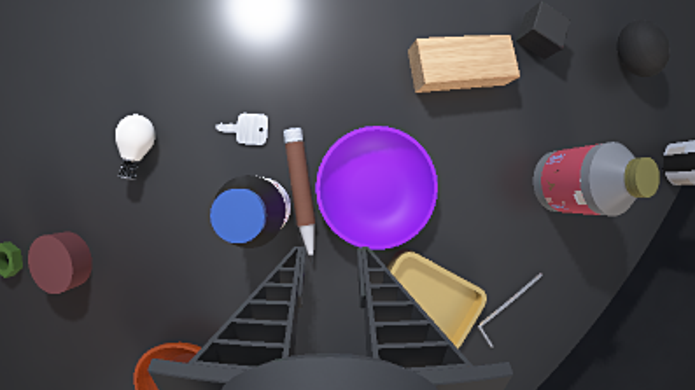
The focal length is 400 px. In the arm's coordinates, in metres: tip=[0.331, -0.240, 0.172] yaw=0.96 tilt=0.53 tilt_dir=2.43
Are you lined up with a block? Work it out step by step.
Block: at (463, 62)
Where the gripper would land: (321, 222)
Offset right in the picture ≈ 0.120 m
Offset up in the picture ≈ 0.139 m
Picture right, in the arm's axes = (cos(yaw), sin(yaw)) = (cos(0.96), sin(0.96)) = (0.574, 0.819)
Picture up, in the arm's axes = (-sin(yaw), cos(yaw)) = (-0.819, 0.574)
Move = offset right × picture right + offset up × picture up = 0.120 × (0.574, 0.819) + 0.139 × (-0.819, 0.574) = (-0.045, 0.178) m
Goal = tip + move = (0.331, -0.240) + (-0.045, 0.178) = (0.286, -0.062) m
Length of the move = √((-0.045)² + 0.178²) = 0.184 m
Lined up (within 0.02 m)? 0.184 ≥ 0.02, so no
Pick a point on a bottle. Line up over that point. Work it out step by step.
Bottle: at (247, 210)
Where the gripper would land: (321, 222)
Offset right in the picture ≈ -0.044 m
Offset up in the picture ≈ 0.018 m
Picture right, in the arm's axes = (cos(yaw), sin(yaw)) = (cos(0.96), sin(0.96)) = (0.574, 0.819)
Picture up, in the arm's axes = (-sin(yaw), cos(yaw)) = (-0.819, 0.574)
Move = offset right × picture right + offset up × picture up = -0.044 × (0.574, 0.819) + 0.018 × (-0.819, 0.574) = (-0.040, -0.026) m
Goal = tip + move = (0.331, -0.240) + (-0.040, -0.026) = (0.291, -0.266) m
Length of the move = √((-0.040)² + (-0.026)²) = 0.048 m
Lined up to begin with (within 0.02 m)? 0.048 ≥ 0.02, so no
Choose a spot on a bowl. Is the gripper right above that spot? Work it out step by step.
Bowl: at (377, 188)
Where the gripper would land: (321, 222)
Offset right in the picture ≈ 0.048 m
Offset up in the picture ≈ 0.031 m
Picture right, in the arm's axes = (cos(yaw), sin(yaw)) = (cos(0.96), sin(0.96)) = (0.574, 0.819)
Picture up, in the arm's axes = (-sin(yaw), cos(yaw)) = (-0.819, 0.574)
Move = offset right × picture right + offset up × picture up = 0.048 × (0.574, 0.819) + 0.031 × (-0.819, 0.574) = (0.002, 0.057) m
Goal = tip + move = (0.331, -0.240) + (0.002, 0.057) = (0.333, -0.183) m
Length of the move = √(0.002² + 0.057²) = 0.057 m
Lined up (within 0.02 m)? 0.057 ≥ 0.02, so no
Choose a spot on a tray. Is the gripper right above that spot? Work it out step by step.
Tray: at (440, 294)
Where the gripper would land: (321, 222)
Offset right in the picture ≈ 0.109 m
Offset up in the picture ≈ -0.067 m
Picture right, in the arm's axes = (cos(yaw), sin(yaw)) = (cos(0.96), sin(0.96)) = (0.574, 0.819)
Picture up, in the arm's axes = (-sin(yaw), cos(yaw)) = (-0.819, 0.574)
Move = offset right × picture right + offset up × picture up = 0.109 × (0.574, 0.819) + (-0.067) × (-0.819, 0.574) = (0.117, 0.051) m
Goal = tip + move = (0.331, -0.240) + (0.117, 0.051) = (0.448, -0.189) m
Length of the move = √(0.117² + 0.051²) = 0.128 m
Lined up (within 0.02 m)? 0.128 ≥ 0.02, so no
